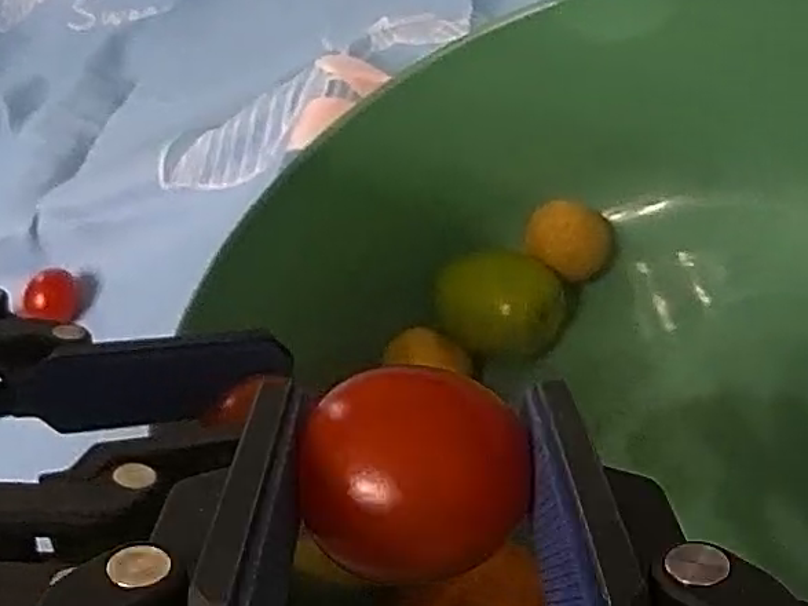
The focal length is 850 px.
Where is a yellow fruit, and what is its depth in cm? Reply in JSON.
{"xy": [567, 233], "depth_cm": 25.1}
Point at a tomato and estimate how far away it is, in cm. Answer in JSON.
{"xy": [415, 470], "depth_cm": 10.1}
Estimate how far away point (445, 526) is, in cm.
9.9
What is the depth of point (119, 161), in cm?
41.1
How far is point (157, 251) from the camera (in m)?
0.38
